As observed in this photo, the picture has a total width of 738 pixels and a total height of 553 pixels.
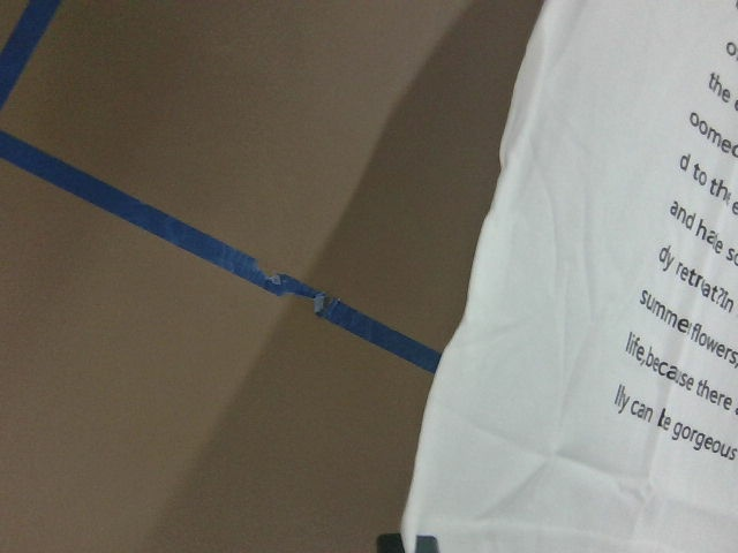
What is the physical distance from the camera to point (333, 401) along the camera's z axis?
24.3cm

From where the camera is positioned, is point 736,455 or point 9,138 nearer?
point 9,138

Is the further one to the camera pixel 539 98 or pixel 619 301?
pixel 619 301

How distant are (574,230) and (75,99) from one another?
21.2 cm

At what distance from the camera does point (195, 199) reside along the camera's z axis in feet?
0.747

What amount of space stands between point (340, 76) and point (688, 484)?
25.1 centimetres

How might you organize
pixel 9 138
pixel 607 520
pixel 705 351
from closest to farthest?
1. pixel 9 138
2. pixel 607 520
3. pixel 705 351

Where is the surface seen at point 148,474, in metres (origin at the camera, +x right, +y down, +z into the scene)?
(-0.094, 0.083, 0.228)

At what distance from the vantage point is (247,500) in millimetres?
237

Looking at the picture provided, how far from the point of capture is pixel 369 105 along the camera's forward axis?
0.785 ft

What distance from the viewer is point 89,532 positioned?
0.732 ft

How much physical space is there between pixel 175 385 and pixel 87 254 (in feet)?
0.216

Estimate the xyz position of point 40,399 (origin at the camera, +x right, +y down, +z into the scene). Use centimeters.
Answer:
(-13.5, 4.9, 21.9)

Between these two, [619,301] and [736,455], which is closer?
[619,301]

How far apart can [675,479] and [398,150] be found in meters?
0.201

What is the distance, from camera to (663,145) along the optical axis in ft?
0.803

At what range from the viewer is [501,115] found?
0.823 feet

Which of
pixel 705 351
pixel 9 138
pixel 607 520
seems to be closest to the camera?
pixel 9 138

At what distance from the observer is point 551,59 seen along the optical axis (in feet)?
0.719

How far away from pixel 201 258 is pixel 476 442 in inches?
5.33

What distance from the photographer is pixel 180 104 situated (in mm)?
224

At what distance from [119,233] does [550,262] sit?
179 millimetres

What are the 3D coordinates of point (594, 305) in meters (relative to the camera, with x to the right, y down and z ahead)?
(0.097, 0.011, 0.232)
